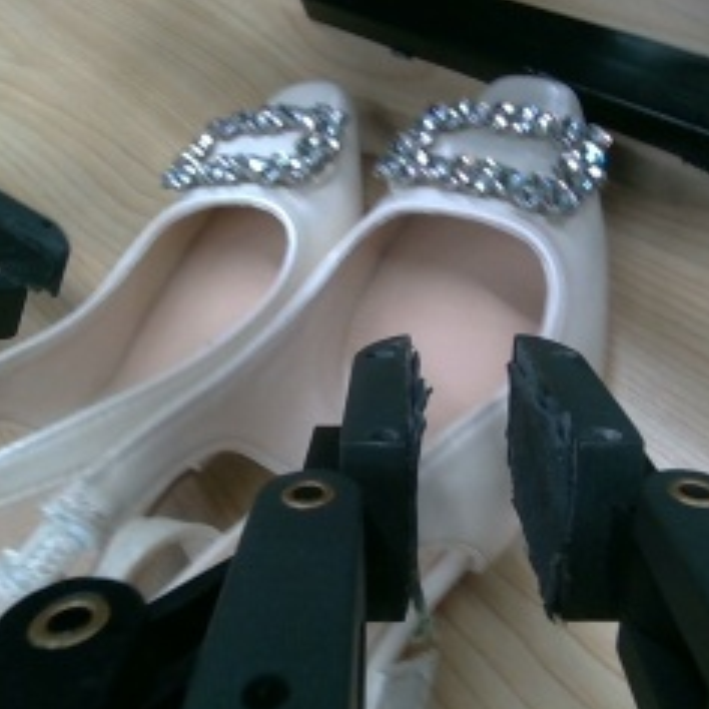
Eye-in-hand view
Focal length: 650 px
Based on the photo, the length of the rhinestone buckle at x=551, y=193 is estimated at 5.6 cm.
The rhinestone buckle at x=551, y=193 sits 16.0 cm from the camera.
